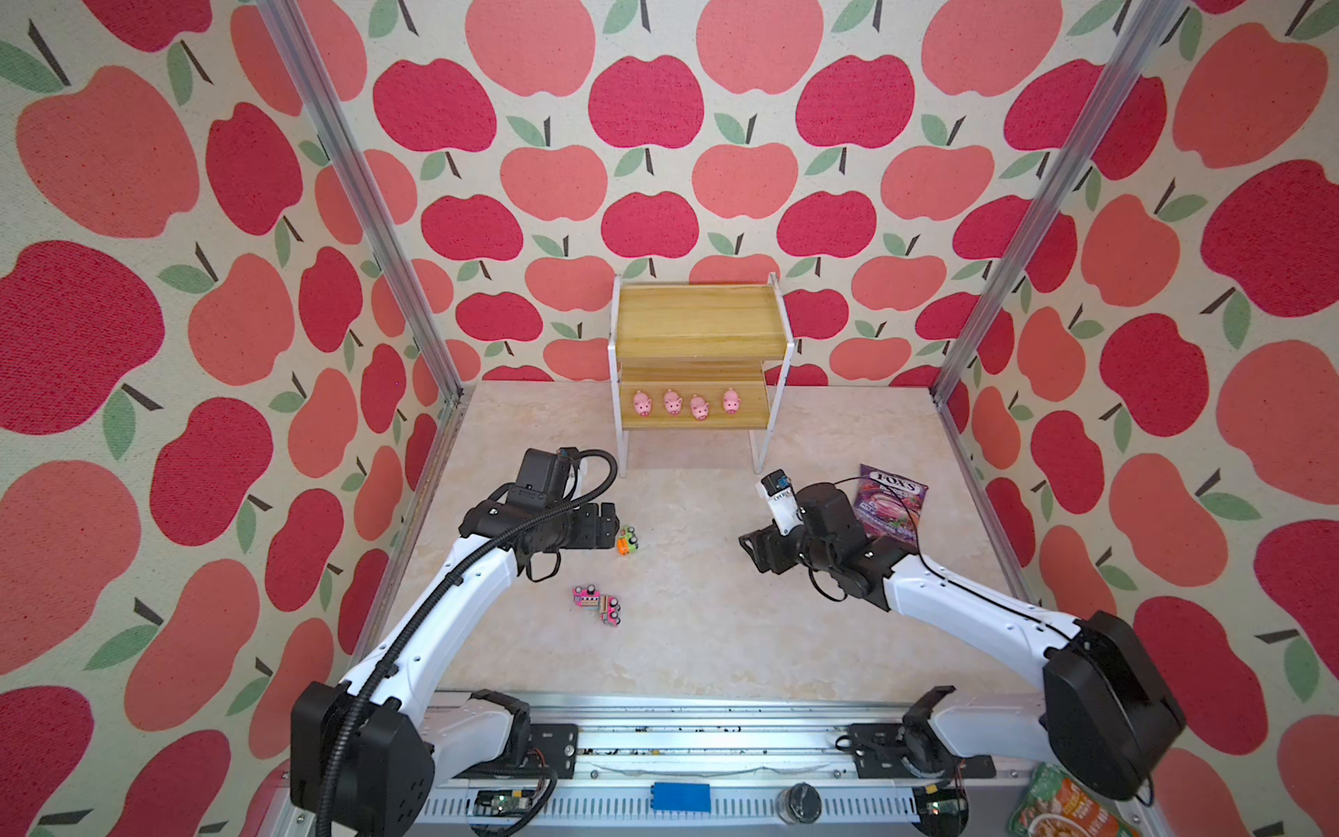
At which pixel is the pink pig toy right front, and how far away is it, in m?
(672, 402), 0.959 m
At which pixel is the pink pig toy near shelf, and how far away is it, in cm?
(731, 400), 96.3 cm
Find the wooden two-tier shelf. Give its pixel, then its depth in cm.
(704, 355), 82.3 cm
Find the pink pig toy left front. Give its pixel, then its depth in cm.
(641, 403), 95.8 cm
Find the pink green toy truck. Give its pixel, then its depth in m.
(609, 606), 0.874 m
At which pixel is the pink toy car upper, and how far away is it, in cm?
(588, 598), 88.2 cm
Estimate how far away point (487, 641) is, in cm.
86.1
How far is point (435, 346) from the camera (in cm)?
114.6
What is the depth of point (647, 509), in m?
1.030
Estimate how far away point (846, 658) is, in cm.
84.6
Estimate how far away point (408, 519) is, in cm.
106.8
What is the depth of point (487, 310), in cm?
110.1
